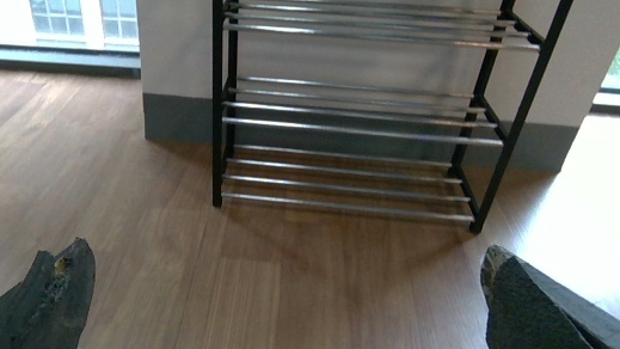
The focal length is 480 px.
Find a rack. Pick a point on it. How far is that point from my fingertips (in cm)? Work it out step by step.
Where the fingertips would meet: at (282, 256), depth ≈ 10.2 cm
Rack: at (280, 170), depth ≈ 102.2 cm
Forward = object depth - fingertip depth = 102.2 - 10.2 = 92.0 cm
Right of the fingertips ≈ 7.5 cm
Down from the fingertips ≈ 0.9 cm
Distance = √(forward² + right² + down²) = √(92.0² + 7.5² + 0.9²) = 92.3 cm
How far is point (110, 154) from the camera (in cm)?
108.7
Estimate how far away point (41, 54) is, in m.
1.54
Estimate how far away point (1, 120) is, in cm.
123.7
